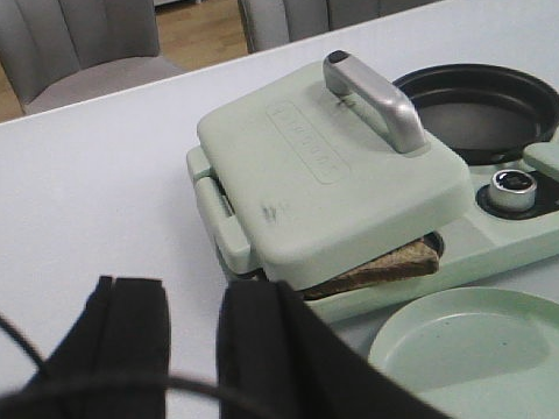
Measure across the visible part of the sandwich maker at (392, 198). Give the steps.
Physical size ≈ 20.9 cm
Edges: (351, 55), (420, 296)
Size in pixels = sqrt((420 - 351)^2 + (296 - 55)^2) = 251 px
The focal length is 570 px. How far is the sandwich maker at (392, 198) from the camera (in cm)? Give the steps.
Distance from the camera = focal length * physical size / size in pixels = 570 * 20.9 / 251 = 47.5 cm
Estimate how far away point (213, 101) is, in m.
0.816
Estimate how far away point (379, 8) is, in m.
1.384
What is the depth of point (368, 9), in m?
1.390
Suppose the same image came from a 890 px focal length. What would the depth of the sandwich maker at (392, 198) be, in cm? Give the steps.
Distance from the camera = focal length * physical size / size in pixels = 890 * 20.9 / 251 = 74.1 cm
